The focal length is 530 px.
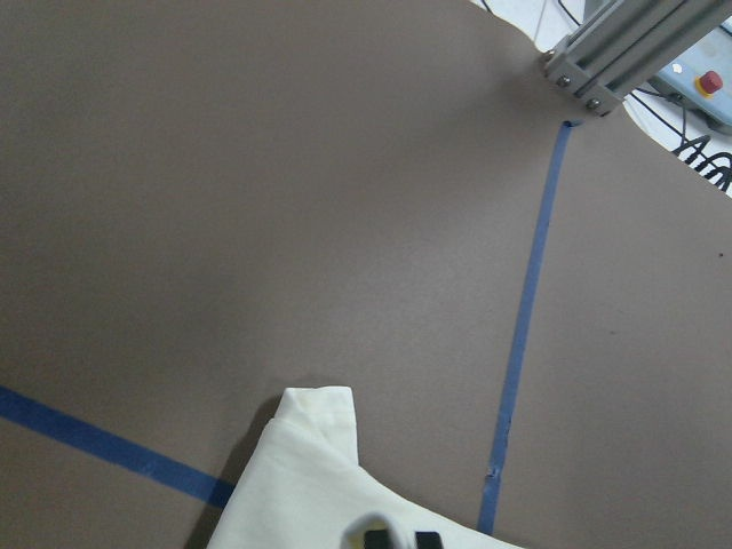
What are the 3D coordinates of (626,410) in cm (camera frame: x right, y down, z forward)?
(17.0, 8.7, 34.8)

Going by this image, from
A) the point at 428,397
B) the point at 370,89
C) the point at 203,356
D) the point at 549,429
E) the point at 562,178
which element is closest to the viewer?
the point at 203,356

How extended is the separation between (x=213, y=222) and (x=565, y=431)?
237mm

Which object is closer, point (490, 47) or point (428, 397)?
point (428, 397)

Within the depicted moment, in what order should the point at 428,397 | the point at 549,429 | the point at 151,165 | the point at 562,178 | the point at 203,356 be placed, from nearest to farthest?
the point at 203,356, the point at 151,165, the point at 428,397, the point at 549,429, the point at 562,178

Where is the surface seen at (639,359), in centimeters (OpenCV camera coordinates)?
(19.1, 5.7, 37.1)

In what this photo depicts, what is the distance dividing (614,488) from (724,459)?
0.113 meters

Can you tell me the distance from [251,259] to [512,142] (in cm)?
22.6

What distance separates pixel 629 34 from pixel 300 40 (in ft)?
0.780

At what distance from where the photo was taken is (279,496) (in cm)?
23.4

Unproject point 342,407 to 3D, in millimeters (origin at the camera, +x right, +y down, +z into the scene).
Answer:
(-12, 64, 263)

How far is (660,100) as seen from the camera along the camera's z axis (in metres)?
0.714

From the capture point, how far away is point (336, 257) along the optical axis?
0.966 ft

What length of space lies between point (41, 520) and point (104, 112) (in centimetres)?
18.8

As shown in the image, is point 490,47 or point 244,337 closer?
point 244,337

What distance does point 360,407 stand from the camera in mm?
269

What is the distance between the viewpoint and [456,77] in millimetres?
392

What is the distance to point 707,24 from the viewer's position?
36.1cm

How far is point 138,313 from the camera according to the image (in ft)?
0.788

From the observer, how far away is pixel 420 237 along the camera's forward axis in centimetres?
32.5

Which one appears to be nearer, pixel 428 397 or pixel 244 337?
pixel 244 337

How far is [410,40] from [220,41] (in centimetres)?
14.2

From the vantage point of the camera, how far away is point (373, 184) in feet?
1.062
